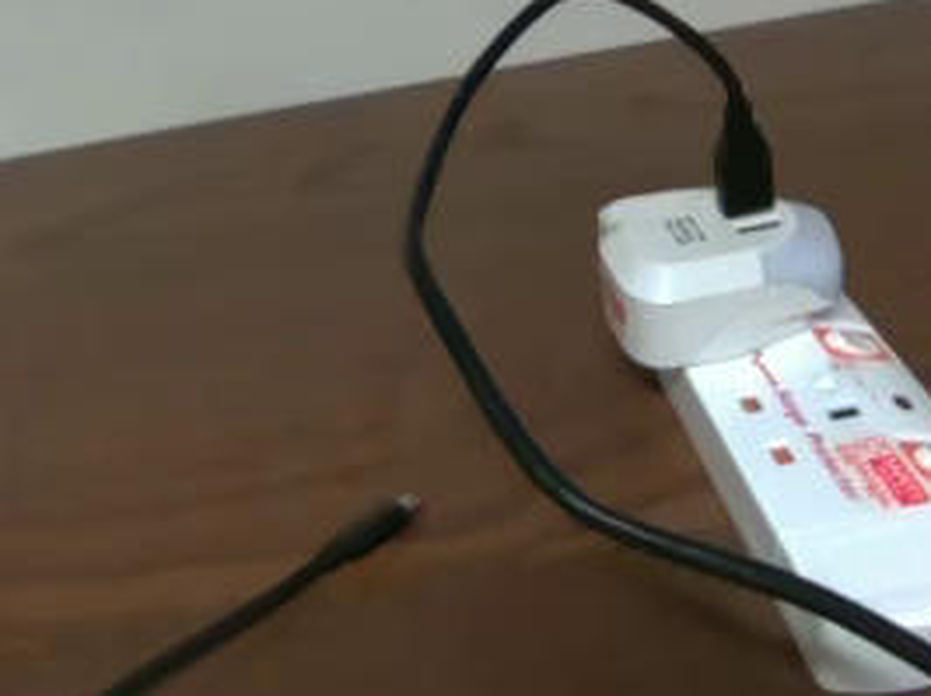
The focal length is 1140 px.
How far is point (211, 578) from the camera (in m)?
0.334
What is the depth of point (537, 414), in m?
0.373
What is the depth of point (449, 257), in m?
0.465
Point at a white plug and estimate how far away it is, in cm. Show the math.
Pixel: (715, 285)
Edge pixels: (603, 291), (838, 252)
Apparent span = √((838 − 603)² + (291 − 252)²) = 238 px
Actual span ≈ 7.0 cm
Distance from the camera = focal length × actual span ÷ apparent span = 1140 × 7.0 ÷ 238 = 33.5 cm
